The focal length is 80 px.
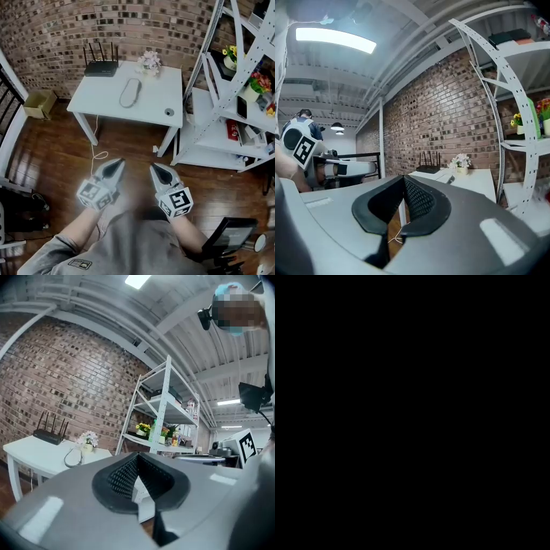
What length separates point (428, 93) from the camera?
1.19 m

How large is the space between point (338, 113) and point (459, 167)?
16.037 ft

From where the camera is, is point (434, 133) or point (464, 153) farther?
point (434, 133)

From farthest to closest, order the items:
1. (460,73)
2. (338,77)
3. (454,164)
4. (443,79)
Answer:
(338,77), (443,79), (460,73), (454,164)

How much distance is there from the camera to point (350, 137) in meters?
3.92

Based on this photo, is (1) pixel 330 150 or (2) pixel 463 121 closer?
(1) pixel 330 150

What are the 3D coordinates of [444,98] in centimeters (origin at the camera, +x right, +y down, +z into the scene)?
(44.5, -51.8, 102.0)

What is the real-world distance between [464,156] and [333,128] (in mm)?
3530

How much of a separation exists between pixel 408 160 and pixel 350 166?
139.5 cm

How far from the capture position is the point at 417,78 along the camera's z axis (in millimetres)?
1337

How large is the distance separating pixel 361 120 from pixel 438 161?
4.68 metres

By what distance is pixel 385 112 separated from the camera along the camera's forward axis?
215.0 cm

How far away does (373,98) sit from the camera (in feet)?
6.90

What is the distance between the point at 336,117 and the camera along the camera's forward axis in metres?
3.21

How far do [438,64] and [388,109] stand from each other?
1.54m

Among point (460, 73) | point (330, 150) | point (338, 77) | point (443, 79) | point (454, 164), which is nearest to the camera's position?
point (330, 150)

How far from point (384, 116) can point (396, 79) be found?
3.713 ft

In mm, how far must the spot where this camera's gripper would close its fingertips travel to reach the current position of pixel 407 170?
1497

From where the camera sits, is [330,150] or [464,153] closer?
[330,150]

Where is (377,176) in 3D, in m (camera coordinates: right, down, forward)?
(-0.917, 1.071, 1.965)

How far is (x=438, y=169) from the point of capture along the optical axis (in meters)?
0.93

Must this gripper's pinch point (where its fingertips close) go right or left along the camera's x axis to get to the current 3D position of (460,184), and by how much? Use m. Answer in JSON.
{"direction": "right", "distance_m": 0.393}

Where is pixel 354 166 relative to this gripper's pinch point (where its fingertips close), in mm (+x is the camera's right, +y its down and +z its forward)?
(-84, 6, 13)

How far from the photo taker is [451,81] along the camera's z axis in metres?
0.93

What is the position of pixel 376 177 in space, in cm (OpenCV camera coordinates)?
(-97.8, 113.8, 198.3)

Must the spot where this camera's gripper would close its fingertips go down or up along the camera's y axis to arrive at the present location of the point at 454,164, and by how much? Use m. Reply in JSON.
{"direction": "down", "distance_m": 0.206}

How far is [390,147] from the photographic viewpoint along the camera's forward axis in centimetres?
191.7
